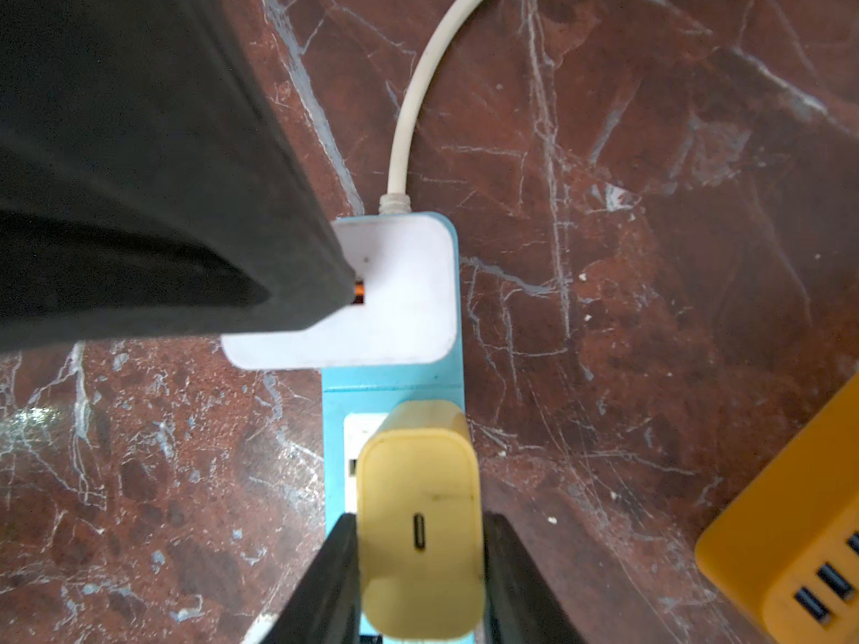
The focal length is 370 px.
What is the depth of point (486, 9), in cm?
15.9
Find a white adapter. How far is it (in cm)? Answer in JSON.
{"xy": [406, 322], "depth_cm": 7.5}
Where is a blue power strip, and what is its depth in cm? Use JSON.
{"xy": [389, 385], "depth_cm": 12.3}
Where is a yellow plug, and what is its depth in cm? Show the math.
Position in the image: (418, 476)
Endpoints: (357, 523), (481, 518)
Apparent span = sqrt((481 - 357)**2 + (523 - 518)**2) = 124 px
Physical span ~ 2.8 cm
Distance from the camera = focal length * physical span / apparent span = 370 * 2.8 / 124 = 8.4 cm
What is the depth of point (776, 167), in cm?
14.6
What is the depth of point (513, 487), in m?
0.149
